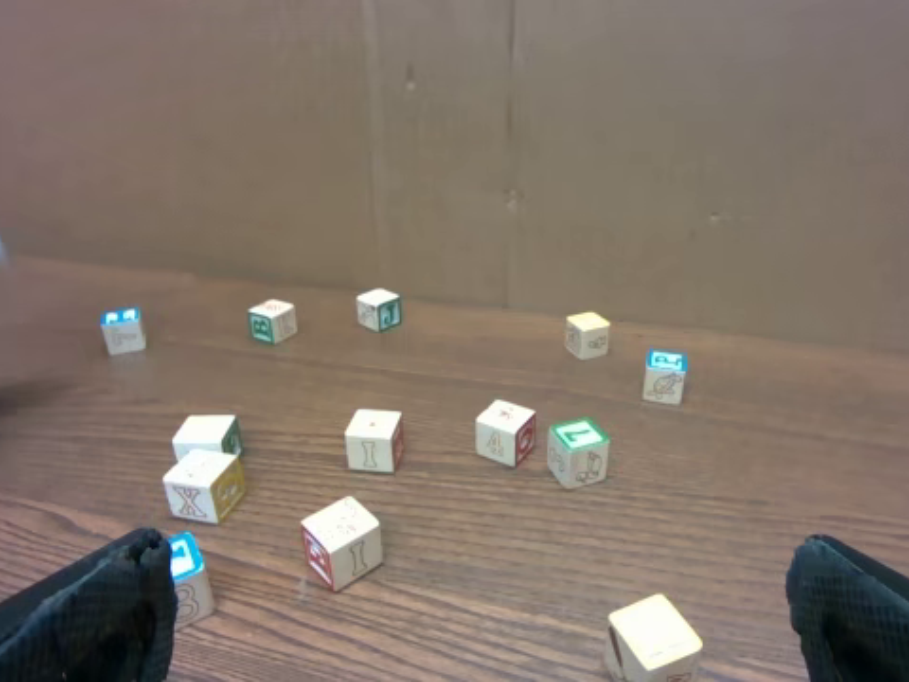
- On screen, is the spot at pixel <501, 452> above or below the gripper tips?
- The spot at pixel <501, 452> appears above the gripper tips in the image.
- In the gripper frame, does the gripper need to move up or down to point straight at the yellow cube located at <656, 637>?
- Shift down.
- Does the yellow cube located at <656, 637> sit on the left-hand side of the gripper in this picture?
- no
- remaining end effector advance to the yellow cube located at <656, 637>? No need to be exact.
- That'd be 4 inches.
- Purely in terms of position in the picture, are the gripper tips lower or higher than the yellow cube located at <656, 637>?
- In the picture, the gripper tips appear higher than the yellow cube located at <656, 637>.
